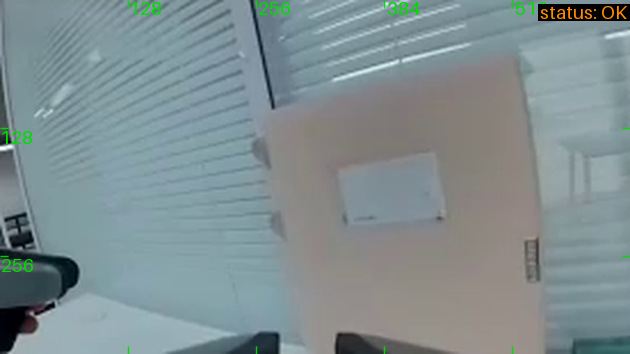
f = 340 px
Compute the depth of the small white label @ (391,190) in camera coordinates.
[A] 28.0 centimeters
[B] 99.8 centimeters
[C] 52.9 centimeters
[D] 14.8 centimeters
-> A
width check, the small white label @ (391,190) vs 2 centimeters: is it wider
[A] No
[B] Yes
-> B
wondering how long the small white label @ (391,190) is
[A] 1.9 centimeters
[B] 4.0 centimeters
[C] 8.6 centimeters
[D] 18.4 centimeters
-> C
